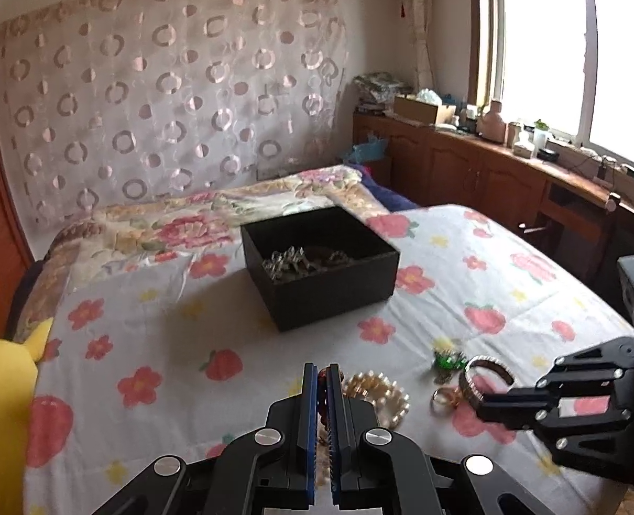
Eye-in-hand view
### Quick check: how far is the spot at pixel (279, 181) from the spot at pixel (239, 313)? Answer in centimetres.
Close to 119.5 centimetres.

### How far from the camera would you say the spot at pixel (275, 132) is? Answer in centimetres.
Close to 207.2 centimetres.

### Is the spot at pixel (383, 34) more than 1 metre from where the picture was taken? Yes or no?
Yes

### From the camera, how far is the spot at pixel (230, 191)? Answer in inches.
Estimated at 54.3 inches.

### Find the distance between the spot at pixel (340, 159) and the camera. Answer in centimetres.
That's 209.7 centimetres.

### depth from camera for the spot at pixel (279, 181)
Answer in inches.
Maybe 56.6 inches.

